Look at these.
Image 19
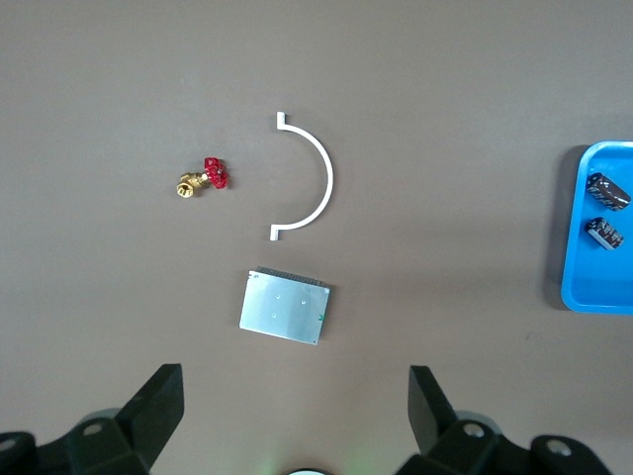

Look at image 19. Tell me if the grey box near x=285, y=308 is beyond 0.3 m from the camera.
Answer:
yes
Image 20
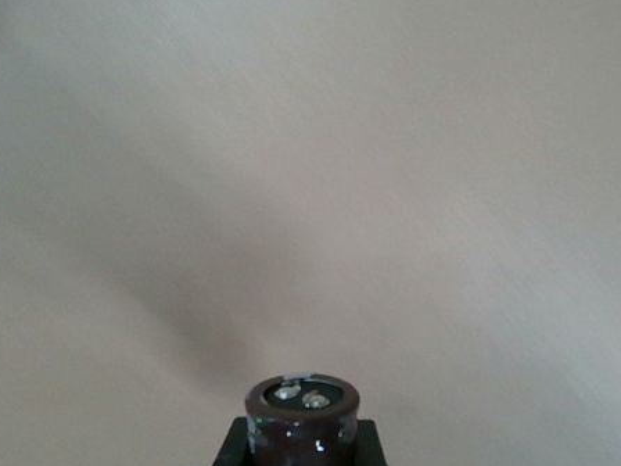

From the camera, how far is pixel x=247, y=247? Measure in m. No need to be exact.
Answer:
~0.22 m
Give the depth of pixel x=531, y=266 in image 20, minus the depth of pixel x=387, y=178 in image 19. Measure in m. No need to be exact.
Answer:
-0.39 m
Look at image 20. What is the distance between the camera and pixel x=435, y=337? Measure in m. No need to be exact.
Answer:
~0.23 m
